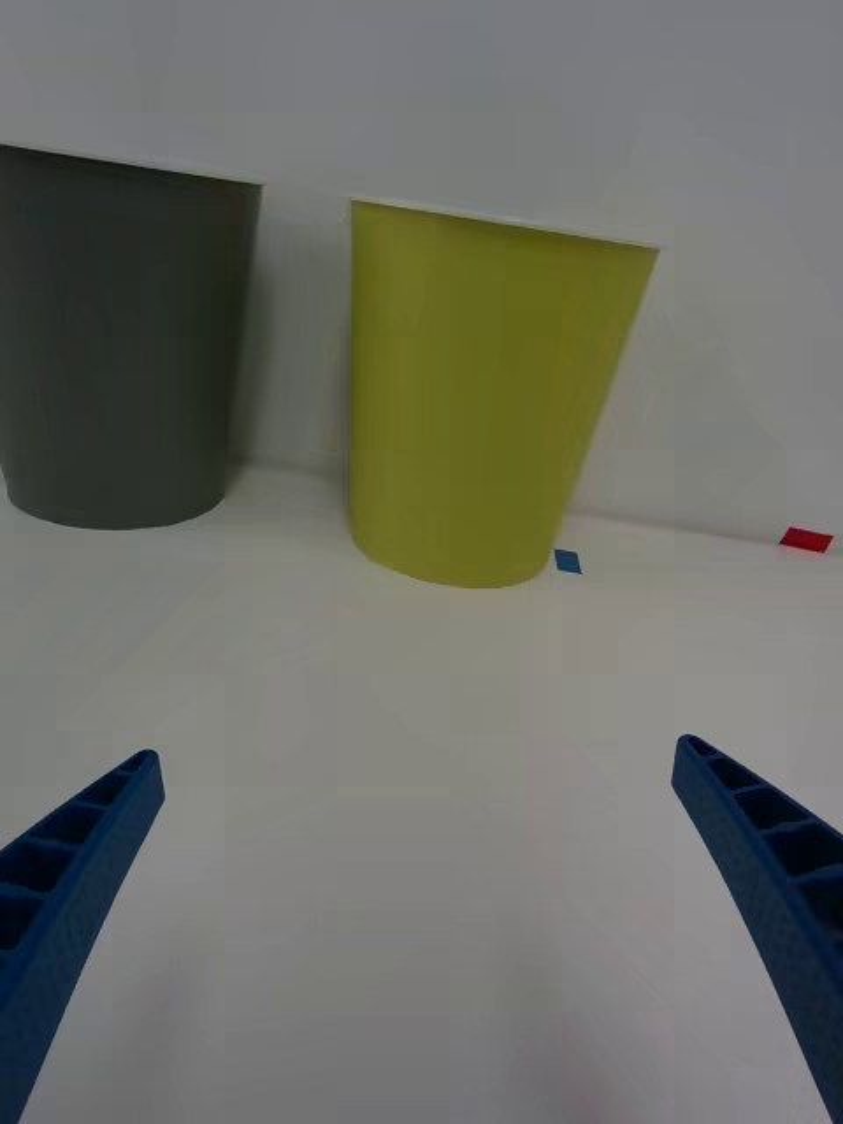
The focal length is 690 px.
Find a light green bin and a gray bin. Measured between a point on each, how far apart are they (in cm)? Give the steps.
Light green bin: pixel (476, 394), depth ≈ 40.4 cm
Gray bin: pixel (123, 332), depth ≈ 41.3 cm
Gap in the image plane ≈ 21.6 cm
Depth gap = 41.3 − 40.4 = 0.9 cm
Straight-line distance = √(gap in the image plane² + depth gap²) = √(21.6² + 0.9²) = 21.6 cm
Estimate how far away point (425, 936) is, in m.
0.244
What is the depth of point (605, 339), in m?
0.403
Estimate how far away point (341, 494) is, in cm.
59.3
